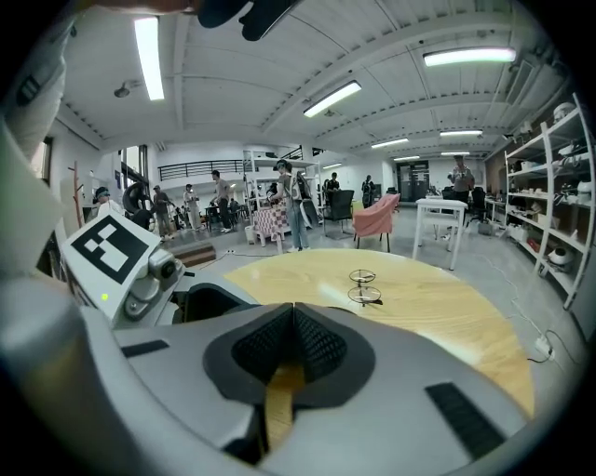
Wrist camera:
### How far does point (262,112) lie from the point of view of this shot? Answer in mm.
2458 millimeters.

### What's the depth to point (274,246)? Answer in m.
2.828 meters.

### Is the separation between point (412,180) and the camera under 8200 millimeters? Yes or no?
Yes.

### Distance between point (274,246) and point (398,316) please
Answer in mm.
2730 millimeters.

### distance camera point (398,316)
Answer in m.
0.170 meters.

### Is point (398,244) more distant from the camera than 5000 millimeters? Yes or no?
No.

